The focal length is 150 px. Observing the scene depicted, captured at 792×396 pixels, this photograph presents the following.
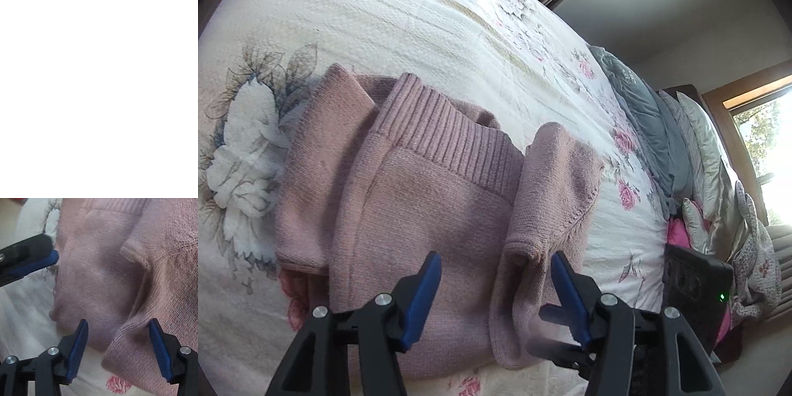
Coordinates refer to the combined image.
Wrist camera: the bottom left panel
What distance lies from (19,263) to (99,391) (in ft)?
0.717

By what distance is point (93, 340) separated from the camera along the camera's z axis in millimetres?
191

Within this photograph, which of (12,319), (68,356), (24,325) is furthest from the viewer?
(12,319)

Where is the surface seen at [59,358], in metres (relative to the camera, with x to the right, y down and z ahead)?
(-0.023, 0.035, 0.079)

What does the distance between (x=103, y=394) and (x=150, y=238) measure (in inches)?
9.23

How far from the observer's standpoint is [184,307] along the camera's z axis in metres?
0.110

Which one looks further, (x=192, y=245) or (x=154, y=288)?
(x=154, y=288)

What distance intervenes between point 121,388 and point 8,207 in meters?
2.221

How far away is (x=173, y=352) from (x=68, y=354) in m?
0.061

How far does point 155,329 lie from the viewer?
10.0 cm

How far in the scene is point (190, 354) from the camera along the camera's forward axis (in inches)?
2.69

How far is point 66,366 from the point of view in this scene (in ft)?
0.245

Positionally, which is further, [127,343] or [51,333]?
[51,333]

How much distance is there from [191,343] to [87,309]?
0.130m

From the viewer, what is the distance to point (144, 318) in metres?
0.117

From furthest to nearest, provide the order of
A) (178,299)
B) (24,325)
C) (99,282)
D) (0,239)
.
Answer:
1. (0,239)
2. (24,325)
3. (99,282)
4. (178,299)

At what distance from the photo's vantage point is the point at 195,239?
0.299 ft

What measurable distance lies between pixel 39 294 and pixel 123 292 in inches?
9.07

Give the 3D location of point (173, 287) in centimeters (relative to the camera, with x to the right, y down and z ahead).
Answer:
(6.2, -0.7, 11.2)

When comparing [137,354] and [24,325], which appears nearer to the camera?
[137,354]

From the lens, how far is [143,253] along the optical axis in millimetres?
116

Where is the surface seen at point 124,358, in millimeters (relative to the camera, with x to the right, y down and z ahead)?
(21, 56, 126)

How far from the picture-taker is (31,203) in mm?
418
